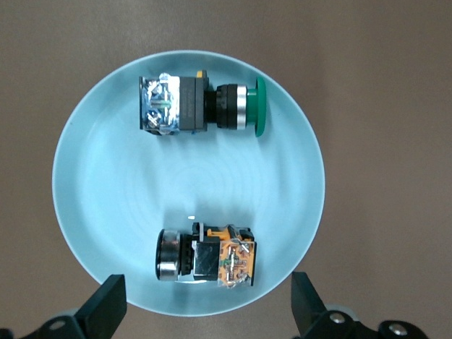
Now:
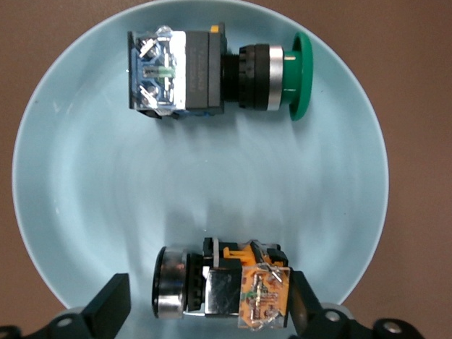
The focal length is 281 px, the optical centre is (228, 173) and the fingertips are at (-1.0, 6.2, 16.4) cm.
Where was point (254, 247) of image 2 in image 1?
[230, 229]
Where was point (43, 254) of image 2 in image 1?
[72, 233]
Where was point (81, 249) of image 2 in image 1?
[99, 230]
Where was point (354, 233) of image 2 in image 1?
[303, 218]
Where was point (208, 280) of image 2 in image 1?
[195, 251]
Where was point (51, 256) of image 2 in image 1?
[77, 235]
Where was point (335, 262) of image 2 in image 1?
[290, 239]
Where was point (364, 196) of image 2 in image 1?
[309, 190]
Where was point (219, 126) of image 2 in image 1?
[203, 140]
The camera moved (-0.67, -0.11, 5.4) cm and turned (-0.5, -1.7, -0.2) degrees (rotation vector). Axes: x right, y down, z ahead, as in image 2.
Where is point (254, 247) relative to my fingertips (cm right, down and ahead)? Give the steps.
Same point in image 1: (230, 229)
Lens distortion: small
Corrected for the turn = (230, 229) rotated by (0.5, 1.7, 0.2) degrees = (238, 227)
Shift in y = 227 - 247 = -20 px
Pixels from centre = 227 - 173 = 54 px
Depth = (focal length * move down - pixels from centre * move ahead) / shift = (281 * (-0.11) - 54 * 5.4) / (-20) = (-30.91 - 291.6) / (-20) = -322.51 / (-20) = 16.1 cm
Right of the camera = (x - centre x) * depth / focal length = (254 - 228) * 16.1 / 281 = 1.5 cm
Down from the camera = (y - centre y) * depth / focal length = (247 - 173) * 16.1 / 281 = 4.2 cm
Offset = (right, down, depth) - fingertips = (1.5, 4.2, 16.1) - (-1.0, 6.2, 16.4) = (2.5, -2.0, -0.3) cm
Between the fingers? no
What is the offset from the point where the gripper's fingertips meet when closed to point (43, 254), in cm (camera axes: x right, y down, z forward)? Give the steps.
Same point in image 1: (72, 233)
Lens distortion: small
Corrected for the turn = (72, 233) rotated by (0.5, 1.7, 0.2) degrees = (83, 229)
Shift in x = 83 - 43 = 40 px
Pixels from centre = 83 - 228 = -145 px
Depth = (focal length * move right - pixels from centre * move ahead) / shift = (281 * (-0.67) - (-145) * 5.4) / 40 = (-188.27 - (-783)) / 40 = 594.73 / 40 = 14.9 cm
Right of the camera = (x - centre x) * depth / focal length = (43 - 228) * 14.9 / 281 = -9.8 cm
Down from the camera = (y - centre y) * depth / focal length = (254 - 173) * 14.9 / 281 = 4.3 cm
Offset = (right, down, depth) - fingertips = (-9.8, 4.3, 14.9) - (-1.0, 6.2, 16.4) = (-8.8, -1.9, -1.5) cm
Between the fingers? no
